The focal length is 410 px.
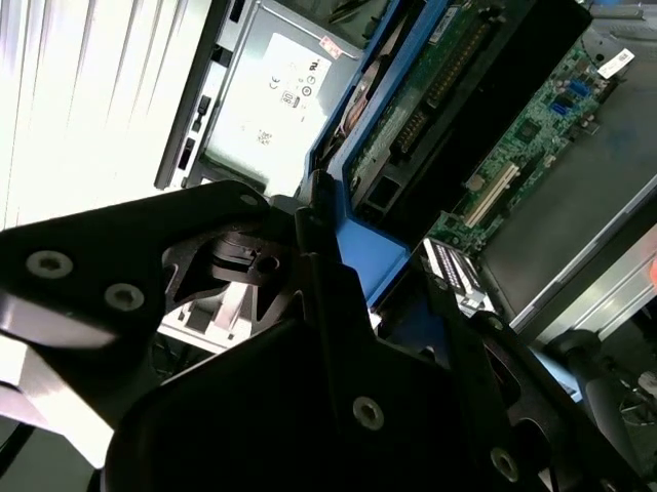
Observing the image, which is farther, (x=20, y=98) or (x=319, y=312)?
(x=20, y=98)

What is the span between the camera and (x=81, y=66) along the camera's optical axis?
0.43 metres

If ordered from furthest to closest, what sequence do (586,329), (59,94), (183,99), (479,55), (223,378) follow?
(586,329) → (59,94) → (183,99) → (479,55) → (223,378)

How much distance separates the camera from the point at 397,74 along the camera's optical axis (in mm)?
144

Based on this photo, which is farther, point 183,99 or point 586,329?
point 586,329

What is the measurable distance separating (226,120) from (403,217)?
0.21 metres

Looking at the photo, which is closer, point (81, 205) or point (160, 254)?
point (160, 254)

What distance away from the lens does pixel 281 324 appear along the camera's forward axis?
3.33 inches

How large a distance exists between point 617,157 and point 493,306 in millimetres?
179

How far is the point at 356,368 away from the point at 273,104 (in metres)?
0.25

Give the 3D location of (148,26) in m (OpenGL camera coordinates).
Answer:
(-0.181, 0.220, -0.406)

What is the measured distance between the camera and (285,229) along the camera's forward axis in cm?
11.6

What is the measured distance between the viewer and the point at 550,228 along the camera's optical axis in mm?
397

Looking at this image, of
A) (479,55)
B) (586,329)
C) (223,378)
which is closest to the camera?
(223,378)

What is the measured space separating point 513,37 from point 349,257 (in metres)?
0.08

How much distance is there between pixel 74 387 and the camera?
0.06 metres

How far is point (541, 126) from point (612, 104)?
0.07 meters

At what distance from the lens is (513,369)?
110 mm

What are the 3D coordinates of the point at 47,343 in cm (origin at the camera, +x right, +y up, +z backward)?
(-4.5, -1.6, -6.5)

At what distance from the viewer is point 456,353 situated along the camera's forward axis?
0.09 metres

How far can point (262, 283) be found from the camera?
0.11 m

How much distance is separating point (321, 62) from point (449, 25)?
0.544 feet

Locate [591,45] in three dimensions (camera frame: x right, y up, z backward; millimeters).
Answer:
(257, 193, -390)
